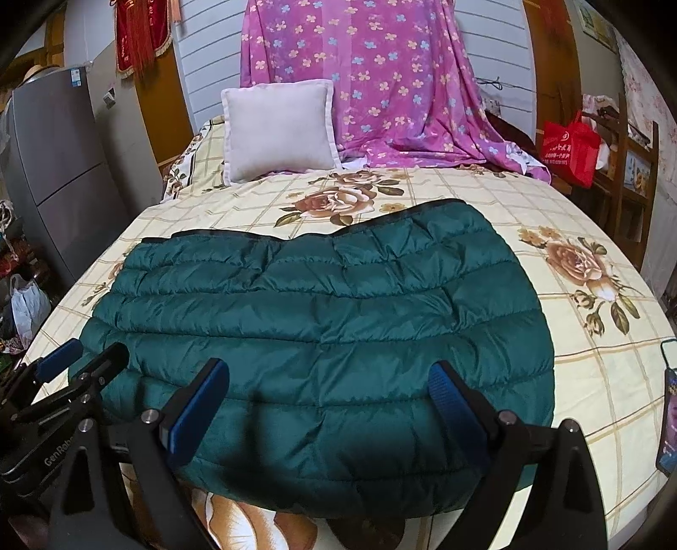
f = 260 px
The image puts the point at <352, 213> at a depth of 47.8 centimeters.
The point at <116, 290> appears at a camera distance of 24.6 centimeters.
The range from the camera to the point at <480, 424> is 6.3 centimeters.
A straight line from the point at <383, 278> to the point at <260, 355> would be 10.9 centimeters long.
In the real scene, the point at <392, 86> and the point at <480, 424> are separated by 108.9 centimeters, point to point.
